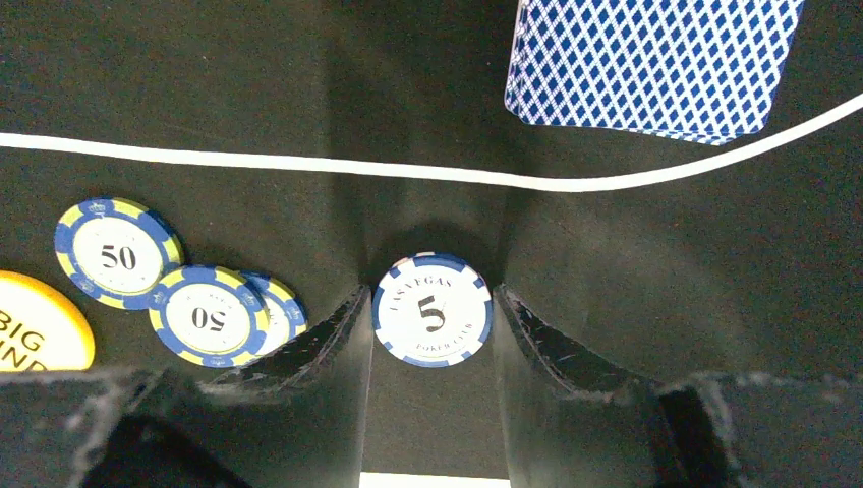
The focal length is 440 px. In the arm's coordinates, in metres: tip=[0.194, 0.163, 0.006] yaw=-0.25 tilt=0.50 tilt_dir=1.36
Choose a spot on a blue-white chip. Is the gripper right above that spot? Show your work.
Blue-white chip: pixel (433, 297)
Going straight down, the gripper lands at: (433, 297)
Gap right in the picture ≈ 0.000 m
Gap up in the picture ≈ 0.002 m
Picture right, in the arm's axes = (cos(yaw), sin(yaw)) = (cos(-0.25), sin(-0.25)) = (0.969, -0.247)
Picture up, in the arm's axes = (-sin(yaw), cos(yaw)) = (0.247, 0.969)
Move = gap right × picture right + gap up × picture up = 0.000 × (0.969, -0.247) + 0.002 × (0.247, 0.969) = (0.000, 0.002) m
Goal = tip + move = (0.194, 0.163) + (0.000, 0.002) = (0.194, 0.165) m
Length of the move = √(0.000² + 0.002²) = 0.002 m
Lined up (within 0.02 m)? 0.002 < 0.02, so yes
